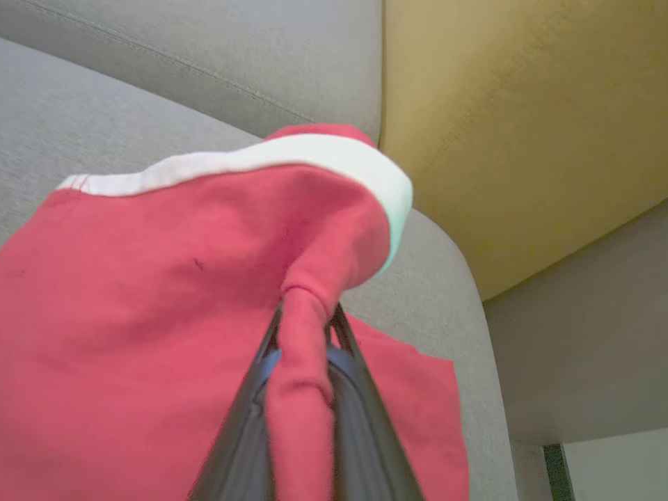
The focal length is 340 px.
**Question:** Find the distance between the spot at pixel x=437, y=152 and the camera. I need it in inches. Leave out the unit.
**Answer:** 17.3

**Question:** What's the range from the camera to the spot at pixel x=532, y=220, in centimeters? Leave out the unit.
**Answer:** 46.8

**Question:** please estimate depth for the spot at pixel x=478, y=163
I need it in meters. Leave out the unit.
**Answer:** 0.422

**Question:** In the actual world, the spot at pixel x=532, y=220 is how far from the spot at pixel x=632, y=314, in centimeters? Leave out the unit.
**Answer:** 17.0

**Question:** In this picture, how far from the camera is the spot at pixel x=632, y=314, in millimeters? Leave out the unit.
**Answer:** 447

